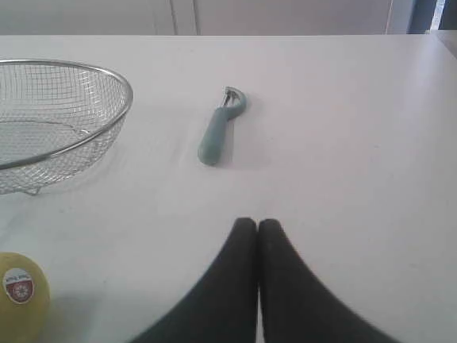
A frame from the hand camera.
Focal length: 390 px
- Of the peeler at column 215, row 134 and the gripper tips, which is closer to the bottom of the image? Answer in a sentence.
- The gripper tips are nearer the bottom of the image than the peeler at column 215, row 134.
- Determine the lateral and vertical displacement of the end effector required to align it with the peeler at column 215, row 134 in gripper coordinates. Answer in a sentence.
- Move the gripper 4.0cm left and 6.7cm down.
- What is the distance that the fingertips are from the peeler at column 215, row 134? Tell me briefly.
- Around 32.0cm, I'd say.
